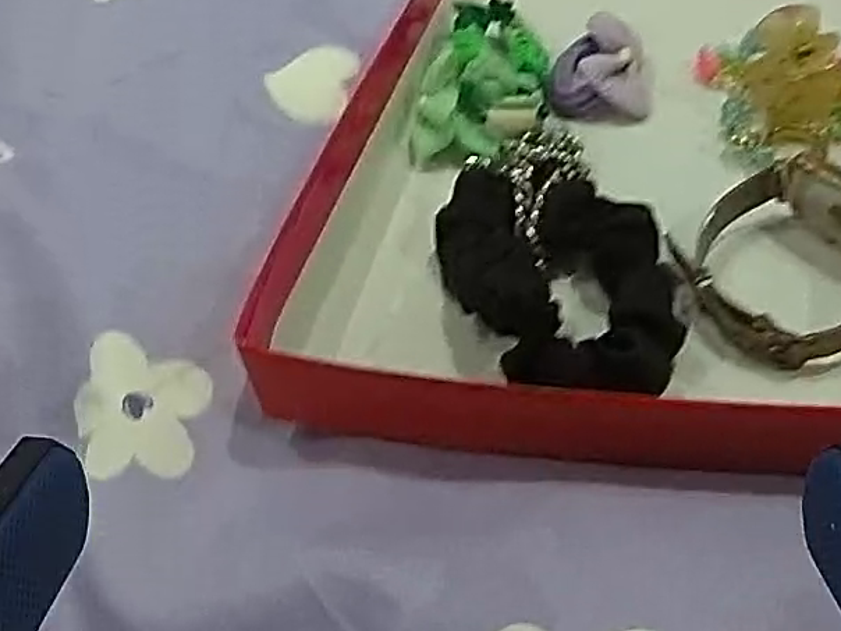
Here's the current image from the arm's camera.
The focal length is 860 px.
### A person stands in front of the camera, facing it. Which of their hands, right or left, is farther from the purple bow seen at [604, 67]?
right

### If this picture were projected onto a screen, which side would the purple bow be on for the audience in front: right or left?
right

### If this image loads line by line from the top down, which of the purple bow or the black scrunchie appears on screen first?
the purple bow

